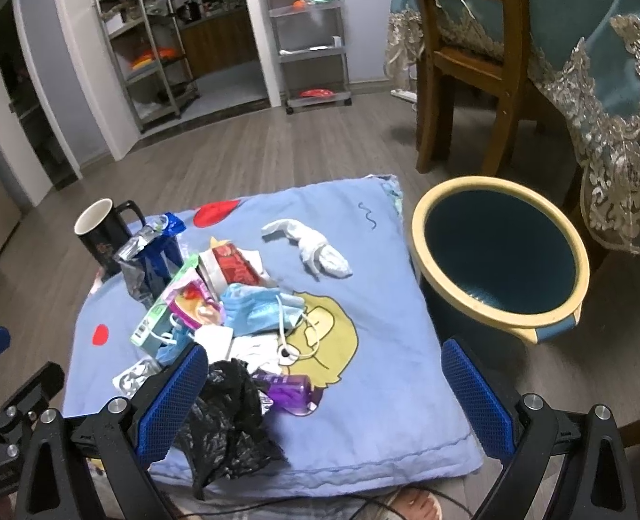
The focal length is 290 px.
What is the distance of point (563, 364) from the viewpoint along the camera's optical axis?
1.332ft

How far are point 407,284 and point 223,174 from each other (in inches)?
36.69

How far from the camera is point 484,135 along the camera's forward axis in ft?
3.316

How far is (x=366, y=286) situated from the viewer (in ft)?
1.086

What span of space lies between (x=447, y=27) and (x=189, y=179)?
106.5 cm

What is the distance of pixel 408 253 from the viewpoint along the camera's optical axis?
360mm

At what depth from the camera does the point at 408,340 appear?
0.909ft

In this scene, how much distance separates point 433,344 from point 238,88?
2.474 meters

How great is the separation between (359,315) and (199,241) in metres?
0.274

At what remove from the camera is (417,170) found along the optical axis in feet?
2.887

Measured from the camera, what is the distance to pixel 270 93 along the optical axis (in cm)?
142.9

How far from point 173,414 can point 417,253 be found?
29.5cm

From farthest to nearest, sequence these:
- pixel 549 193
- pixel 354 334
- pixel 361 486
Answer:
pixel 549 193 > pixel 354 334 > pixel 361 486

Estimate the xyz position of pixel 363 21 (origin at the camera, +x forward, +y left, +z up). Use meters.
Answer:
(1.139, -0.226, 1.273)

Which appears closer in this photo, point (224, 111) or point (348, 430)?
point (348, 430)

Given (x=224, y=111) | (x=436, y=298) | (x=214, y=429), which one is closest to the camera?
(x=214, y=429)

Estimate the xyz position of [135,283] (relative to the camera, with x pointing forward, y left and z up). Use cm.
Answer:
(26.8, 20.1, -2.5)

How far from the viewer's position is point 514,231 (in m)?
0.410

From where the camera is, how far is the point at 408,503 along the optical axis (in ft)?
1.004

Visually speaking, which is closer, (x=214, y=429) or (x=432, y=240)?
(x=214, y=429)

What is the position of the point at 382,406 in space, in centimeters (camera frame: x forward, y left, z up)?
(24.1, -5.7, -13.6)

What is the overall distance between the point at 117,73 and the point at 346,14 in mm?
1640

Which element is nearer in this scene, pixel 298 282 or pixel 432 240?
pixel 298 282
